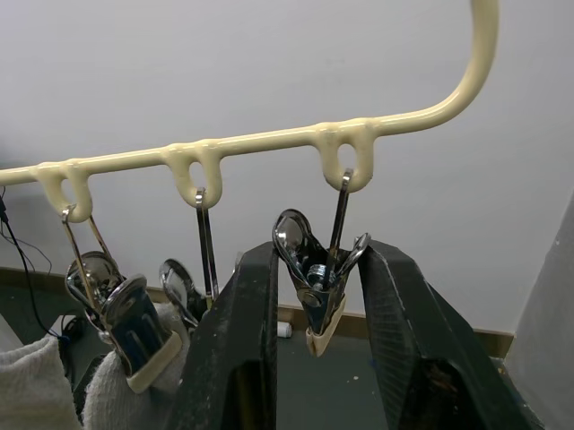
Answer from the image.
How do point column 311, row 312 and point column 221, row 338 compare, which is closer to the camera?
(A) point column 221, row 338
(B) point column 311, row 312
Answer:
(A)
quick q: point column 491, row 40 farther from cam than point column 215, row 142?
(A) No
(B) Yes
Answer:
(A)
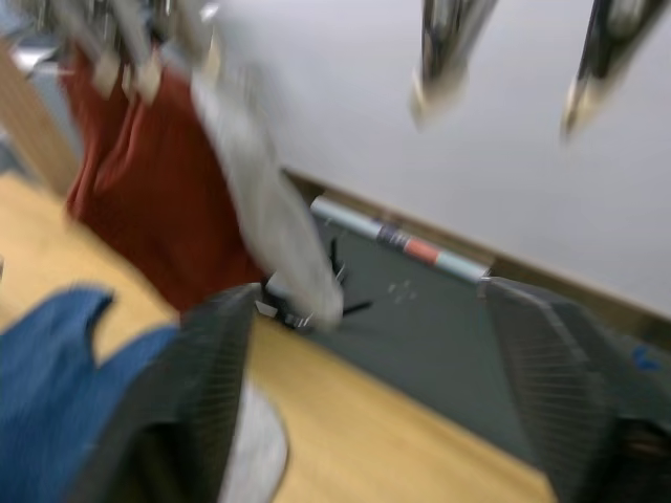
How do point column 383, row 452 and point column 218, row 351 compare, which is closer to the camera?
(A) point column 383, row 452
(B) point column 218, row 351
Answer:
(B)
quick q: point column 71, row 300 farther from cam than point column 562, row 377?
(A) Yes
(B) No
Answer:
(A)
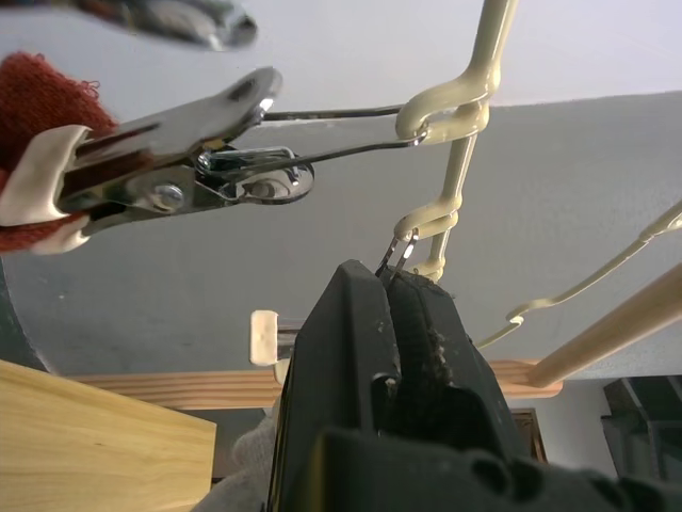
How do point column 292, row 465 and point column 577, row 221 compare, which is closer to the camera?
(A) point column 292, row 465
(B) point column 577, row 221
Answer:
(A)
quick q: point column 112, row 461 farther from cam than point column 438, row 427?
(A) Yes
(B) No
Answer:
(A)
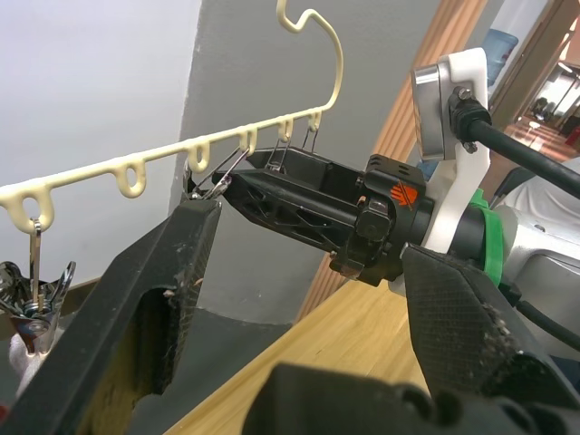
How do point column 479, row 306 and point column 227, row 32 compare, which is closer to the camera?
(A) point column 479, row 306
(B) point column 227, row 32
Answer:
(A)
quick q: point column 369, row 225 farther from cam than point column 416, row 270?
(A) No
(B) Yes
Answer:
(B)
